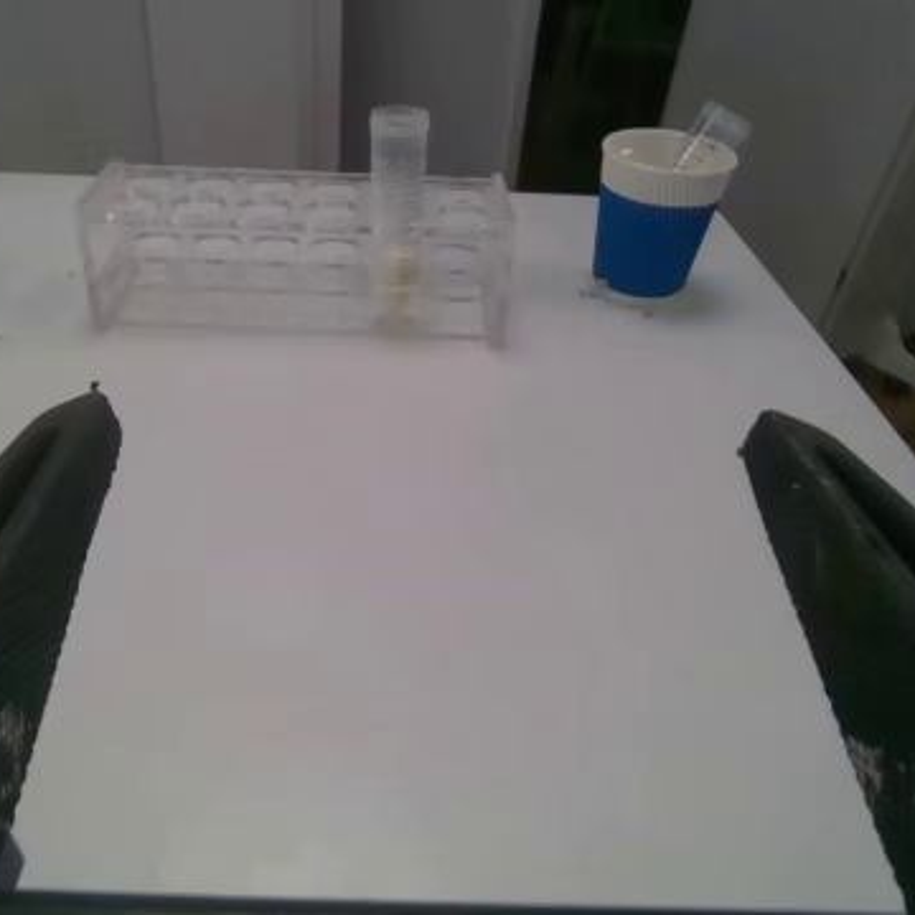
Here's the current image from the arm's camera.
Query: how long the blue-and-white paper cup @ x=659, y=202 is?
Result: 103 mm
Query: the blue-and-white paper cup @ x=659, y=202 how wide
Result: 64 mm
